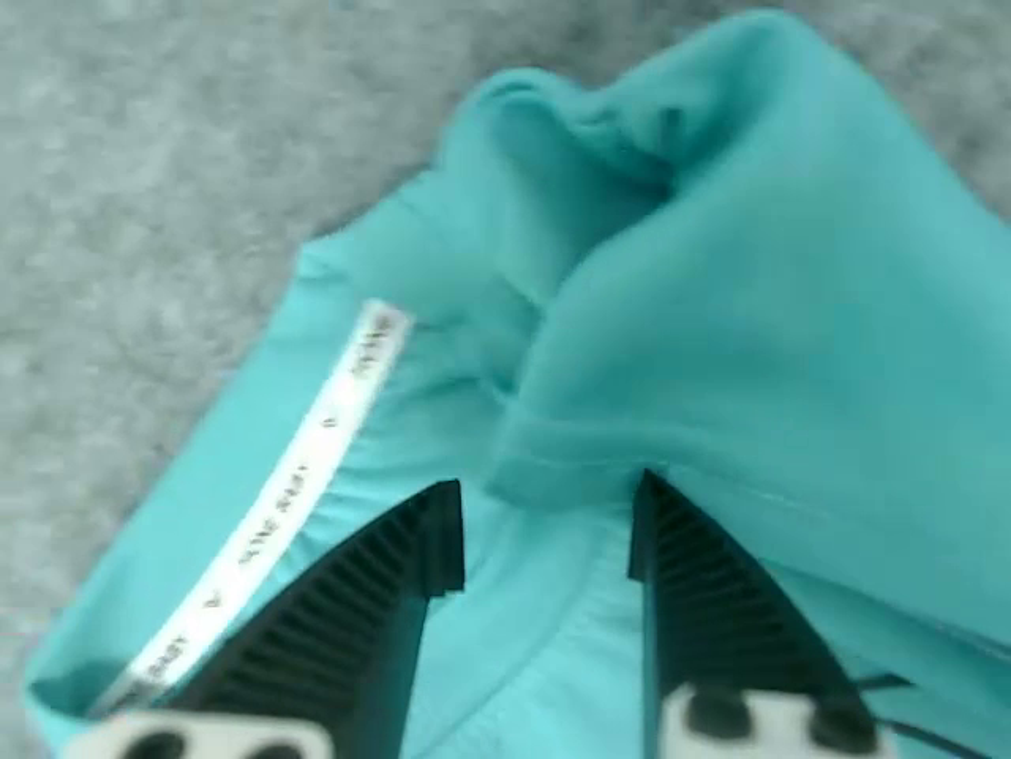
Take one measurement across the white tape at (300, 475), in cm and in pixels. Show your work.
True size ~ 10.2 cm
Edge pixels: (137, 704), (403, 312)
Size in pixels = sqrt((403 - 137)**2 + (704 - 312)**2) = 474 px
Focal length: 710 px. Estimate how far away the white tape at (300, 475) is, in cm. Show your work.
Depth = focal length * true size / size in pixels = 710 * 10.2 / 474 = 15.3 cm
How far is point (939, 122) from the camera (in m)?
0.118
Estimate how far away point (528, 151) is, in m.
0.126
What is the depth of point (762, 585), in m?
0.097
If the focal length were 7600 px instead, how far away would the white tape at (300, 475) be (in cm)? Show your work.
Depth = focal length * true size / size in pixels = 7600 * 10.2 / 474 = 163.5 cm
